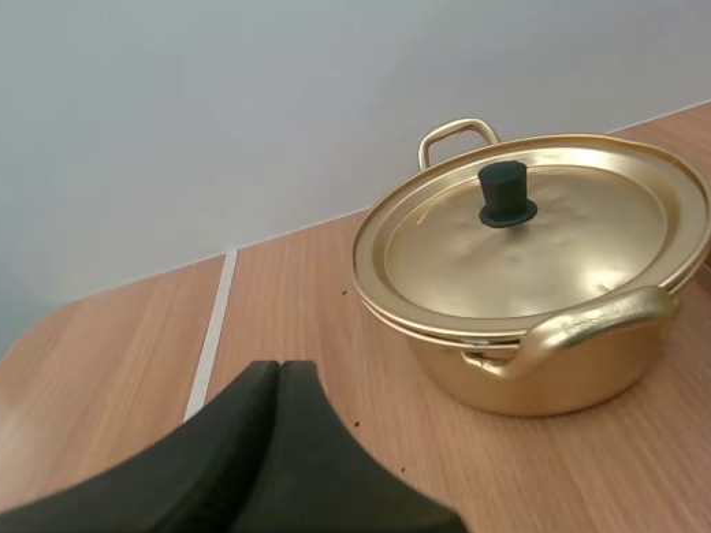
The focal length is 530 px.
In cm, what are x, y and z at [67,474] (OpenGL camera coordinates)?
(-17.4, -12.6, -31.7)

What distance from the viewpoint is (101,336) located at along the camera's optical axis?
438 mm

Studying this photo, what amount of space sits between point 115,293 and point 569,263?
420mm

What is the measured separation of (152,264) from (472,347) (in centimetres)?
37.0

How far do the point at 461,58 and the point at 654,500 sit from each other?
0.324 m

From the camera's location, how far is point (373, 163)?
1.494 ft

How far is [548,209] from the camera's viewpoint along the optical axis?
0.831ft

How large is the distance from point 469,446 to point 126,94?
0.352m

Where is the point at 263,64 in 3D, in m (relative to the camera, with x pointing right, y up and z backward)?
(-0.071, 0.154, -0.399)

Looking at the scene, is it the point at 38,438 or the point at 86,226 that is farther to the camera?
the point at 86,226

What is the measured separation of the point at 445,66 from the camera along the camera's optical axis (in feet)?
1.352

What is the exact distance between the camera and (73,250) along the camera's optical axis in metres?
0.478

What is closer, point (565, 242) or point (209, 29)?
point (565, 242)

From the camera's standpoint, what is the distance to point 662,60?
1.394ft

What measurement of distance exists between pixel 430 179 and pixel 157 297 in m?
0.274

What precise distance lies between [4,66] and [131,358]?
240 millimetres

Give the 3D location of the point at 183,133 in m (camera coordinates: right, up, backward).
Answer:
(-0.140, 0.109, -0.425)

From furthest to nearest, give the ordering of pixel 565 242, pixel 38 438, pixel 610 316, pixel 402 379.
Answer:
pixel 38 438 → pixel 402 379 → pixel 565 242 → pixel 610 316

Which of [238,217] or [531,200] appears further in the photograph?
[238,217]

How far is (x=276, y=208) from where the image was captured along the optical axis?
47.2cm

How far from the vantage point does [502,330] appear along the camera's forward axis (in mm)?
204

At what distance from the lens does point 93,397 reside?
1.229 ft

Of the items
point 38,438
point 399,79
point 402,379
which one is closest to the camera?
point 402,379
